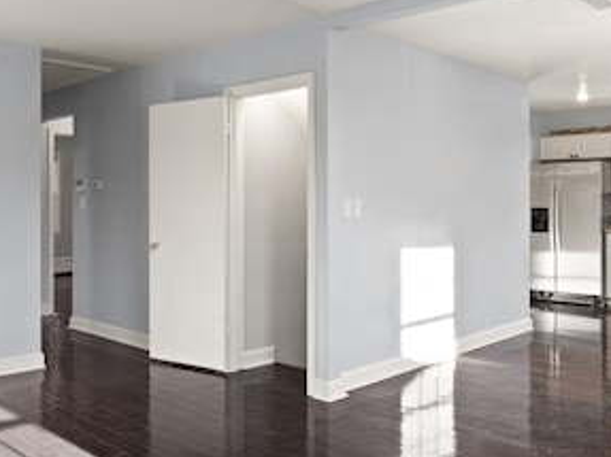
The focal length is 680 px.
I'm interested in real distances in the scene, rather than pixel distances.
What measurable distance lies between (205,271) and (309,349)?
108 cm

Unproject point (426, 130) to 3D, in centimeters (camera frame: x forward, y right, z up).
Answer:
(533, 94, 77)

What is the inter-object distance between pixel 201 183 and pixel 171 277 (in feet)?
2.63

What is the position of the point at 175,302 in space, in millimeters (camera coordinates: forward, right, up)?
(5257, -1026, -577)

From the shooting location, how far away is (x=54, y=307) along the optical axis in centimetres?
791

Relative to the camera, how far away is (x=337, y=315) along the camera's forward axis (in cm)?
446

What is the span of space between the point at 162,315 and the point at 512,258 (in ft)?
10.8

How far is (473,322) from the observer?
19.4ft

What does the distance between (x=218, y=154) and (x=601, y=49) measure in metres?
3.05

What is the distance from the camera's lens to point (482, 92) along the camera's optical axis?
605 cm

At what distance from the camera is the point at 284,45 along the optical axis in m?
4.63

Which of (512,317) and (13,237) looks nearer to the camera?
(13,237)

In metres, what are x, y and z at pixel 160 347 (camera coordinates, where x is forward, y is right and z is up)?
(5.35, -1.16, -0.94)

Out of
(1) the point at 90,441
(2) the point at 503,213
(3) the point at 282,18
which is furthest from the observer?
(2) the point at 503,213

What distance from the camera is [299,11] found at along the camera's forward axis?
13.8 feet

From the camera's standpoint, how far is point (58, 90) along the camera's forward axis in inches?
263

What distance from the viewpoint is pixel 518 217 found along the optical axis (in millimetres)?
6619

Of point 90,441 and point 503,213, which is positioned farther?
point 503,213

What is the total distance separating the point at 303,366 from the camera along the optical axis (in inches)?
208

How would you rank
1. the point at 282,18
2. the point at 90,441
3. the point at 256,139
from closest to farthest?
the point at 90,441, the point at 282,18, the point at 256,139

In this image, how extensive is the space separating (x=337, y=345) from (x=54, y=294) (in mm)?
5548

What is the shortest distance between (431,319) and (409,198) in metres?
0.99

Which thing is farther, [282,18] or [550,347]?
[550,347]
